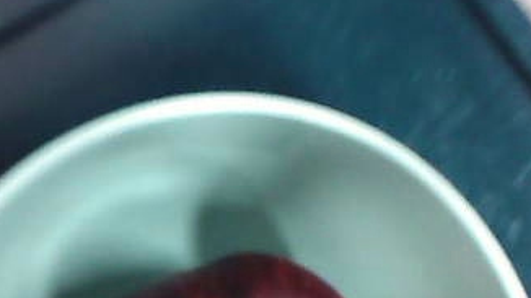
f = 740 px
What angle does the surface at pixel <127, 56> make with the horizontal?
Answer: 1 deg
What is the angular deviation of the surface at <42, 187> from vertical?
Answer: 7 deg
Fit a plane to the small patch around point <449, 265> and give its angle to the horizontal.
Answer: 63 deg
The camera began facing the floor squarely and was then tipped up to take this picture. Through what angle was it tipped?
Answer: 19 deg
